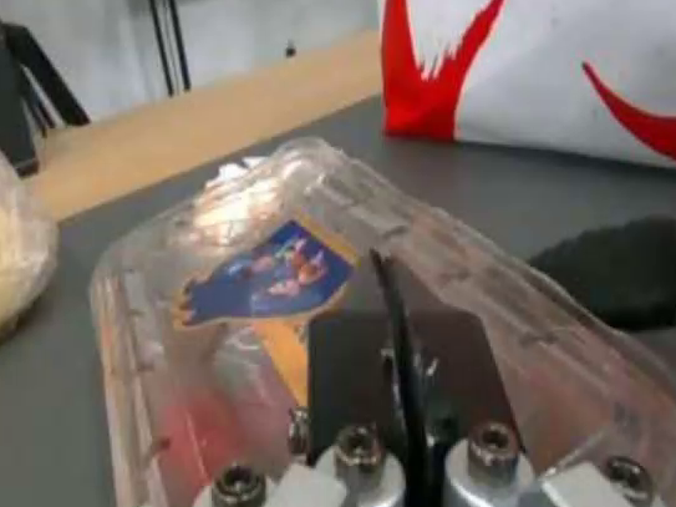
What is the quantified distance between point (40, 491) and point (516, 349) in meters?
0.162

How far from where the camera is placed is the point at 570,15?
0.273 metres

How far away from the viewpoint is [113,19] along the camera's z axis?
259.1cm

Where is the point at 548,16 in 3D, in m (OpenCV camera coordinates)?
(0.097, -0.082, 0.284)

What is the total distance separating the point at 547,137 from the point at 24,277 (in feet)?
0.870

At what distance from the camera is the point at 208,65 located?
292.5cm

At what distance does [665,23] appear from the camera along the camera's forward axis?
24.4 cm

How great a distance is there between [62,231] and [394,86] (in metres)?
0.221

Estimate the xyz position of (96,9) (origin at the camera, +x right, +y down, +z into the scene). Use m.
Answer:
(-1.009, -0.764, 2.550)

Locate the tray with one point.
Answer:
[333,298]

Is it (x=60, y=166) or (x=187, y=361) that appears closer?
(x=187, y=361)

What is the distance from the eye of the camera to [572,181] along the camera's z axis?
1.007 feet

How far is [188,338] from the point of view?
0.821ft

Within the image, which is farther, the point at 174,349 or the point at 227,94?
the point at 227,94

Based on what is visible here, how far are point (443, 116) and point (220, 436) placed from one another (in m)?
0.234

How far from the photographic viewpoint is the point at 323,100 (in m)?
0.534

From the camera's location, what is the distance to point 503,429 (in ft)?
0.322

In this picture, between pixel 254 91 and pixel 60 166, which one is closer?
pixel 60 166
